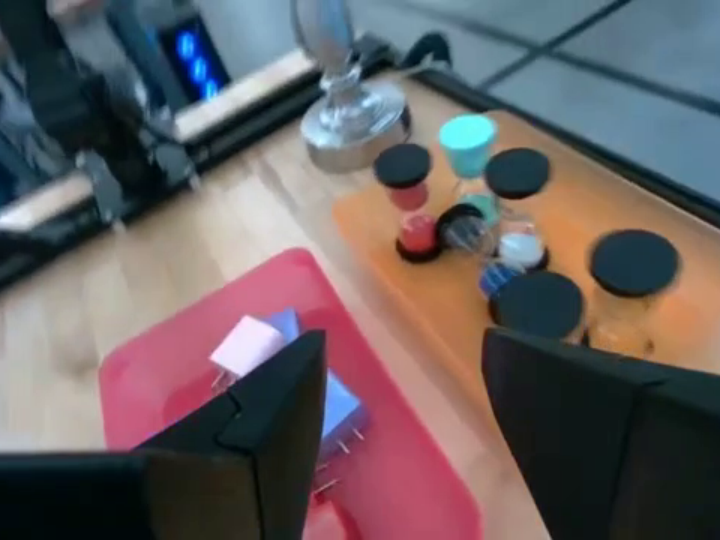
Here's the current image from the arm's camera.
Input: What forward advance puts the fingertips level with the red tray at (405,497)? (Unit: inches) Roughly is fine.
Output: 6
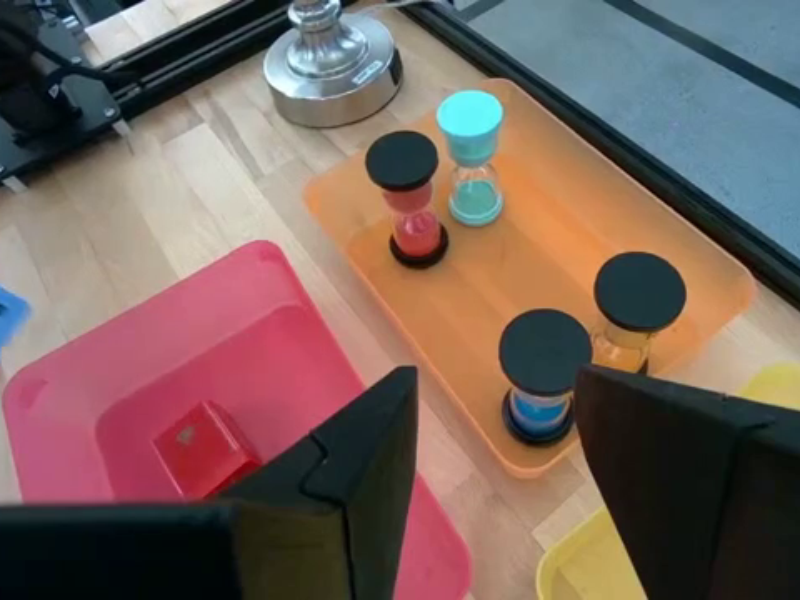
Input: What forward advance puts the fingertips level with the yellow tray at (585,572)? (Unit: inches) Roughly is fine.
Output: 5
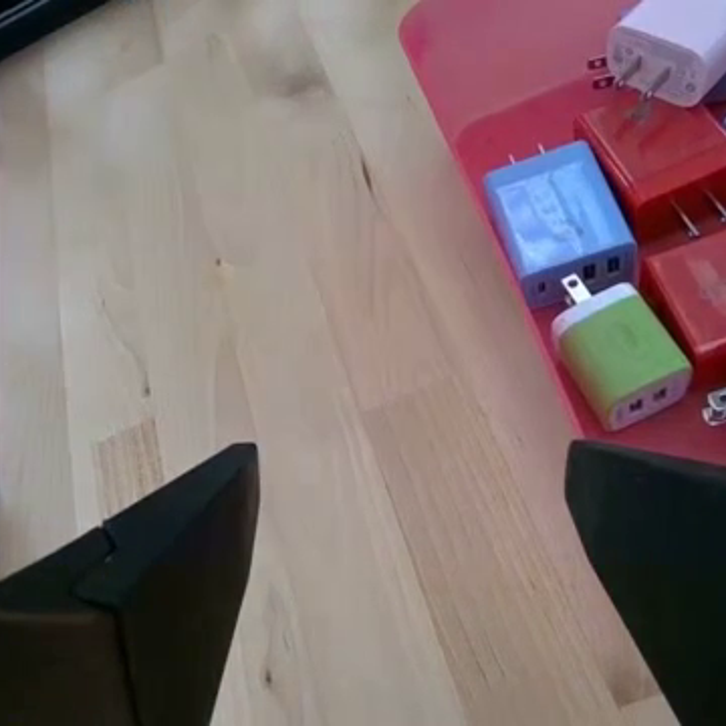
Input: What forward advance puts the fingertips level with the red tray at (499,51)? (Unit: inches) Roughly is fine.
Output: 9
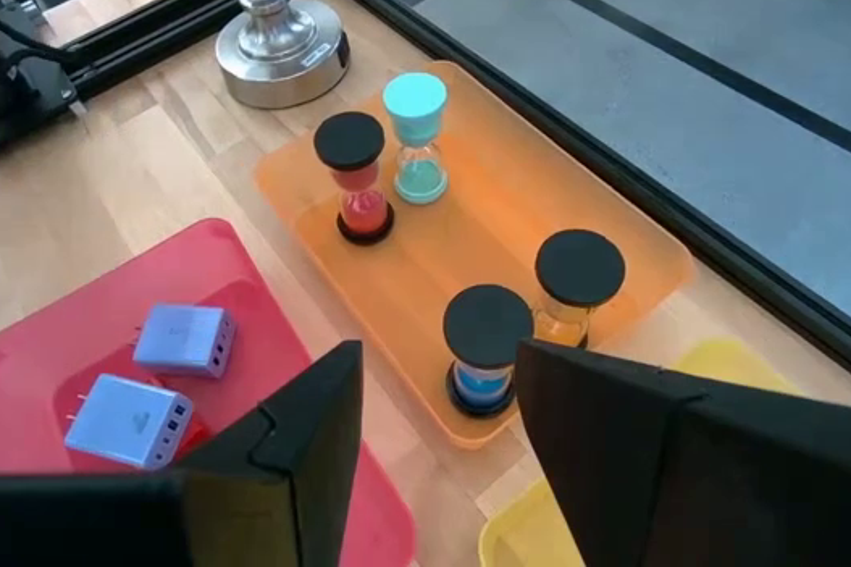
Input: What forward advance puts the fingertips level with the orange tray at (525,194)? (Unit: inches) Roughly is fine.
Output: 13
